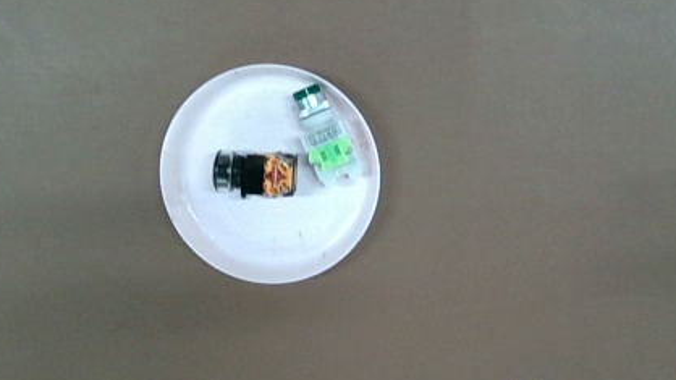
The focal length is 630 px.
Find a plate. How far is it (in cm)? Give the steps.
Pixel: (261, 240)
Opposite edges: (160, 174), (379, 174)
Apparent size = 379 - 160 = 219 px
Real size ~ 18.5 cm
Depth = focal length * real size / apparent size = 630 * 18.5 / 219 = 53.2 cm
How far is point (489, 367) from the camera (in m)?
0.554
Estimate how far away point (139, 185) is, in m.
0.545
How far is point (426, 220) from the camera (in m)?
0.540
